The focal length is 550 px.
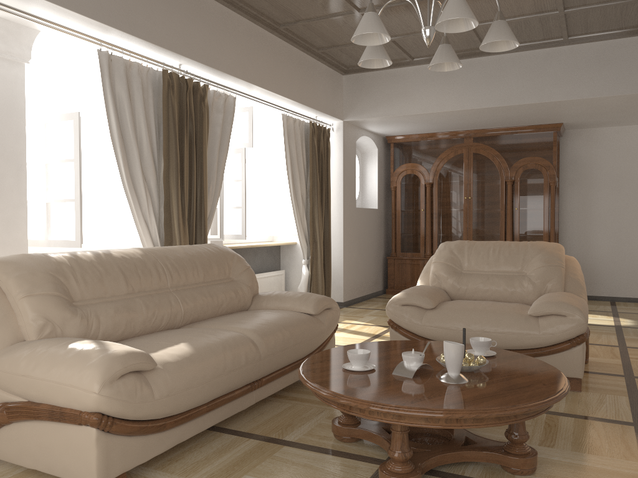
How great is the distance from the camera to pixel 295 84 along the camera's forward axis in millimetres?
5707

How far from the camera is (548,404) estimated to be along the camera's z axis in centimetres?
202

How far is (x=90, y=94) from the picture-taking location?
15.2 ft

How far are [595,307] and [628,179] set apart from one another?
5.82 feet

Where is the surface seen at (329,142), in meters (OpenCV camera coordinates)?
(0.12, -1.16, 6.65)

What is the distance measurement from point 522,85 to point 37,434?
18.0 feet

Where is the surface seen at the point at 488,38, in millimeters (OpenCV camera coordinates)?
(723, -859, 2362)

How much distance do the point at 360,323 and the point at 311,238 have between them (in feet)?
3.85

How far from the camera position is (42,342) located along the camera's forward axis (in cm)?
226

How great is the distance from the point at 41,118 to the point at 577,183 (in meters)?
6.51

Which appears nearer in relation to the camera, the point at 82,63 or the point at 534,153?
the point at 82,63

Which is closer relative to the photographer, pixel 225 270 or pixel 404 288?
pixel 225 270

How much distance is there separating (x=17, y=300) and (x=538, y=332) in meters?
2.90

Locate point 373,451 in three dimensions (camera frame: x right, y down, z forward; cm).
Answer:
(25, 97, 252)

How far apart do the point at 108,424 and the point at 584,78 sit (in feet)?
18.0

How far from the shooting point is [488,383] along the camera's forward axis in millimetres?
2224

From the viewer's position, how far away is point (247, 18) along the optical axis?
490 cm

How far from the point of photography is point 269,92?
5.31 metres

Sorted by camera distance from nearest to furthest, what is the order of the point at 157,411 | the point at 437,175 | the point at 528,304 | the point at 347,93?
1. the point at 157,411
2. the point at 528,304
3. the point at 347,93
4. the point at 437,175

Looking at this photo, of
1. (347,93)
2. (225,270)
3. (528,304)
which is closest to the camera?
(225,270)

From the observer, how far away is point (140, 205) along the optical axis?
13.3ft

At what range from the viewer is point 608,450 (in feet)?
8.28

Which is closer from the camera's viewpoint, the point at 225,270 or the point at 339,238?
the point at 225,270
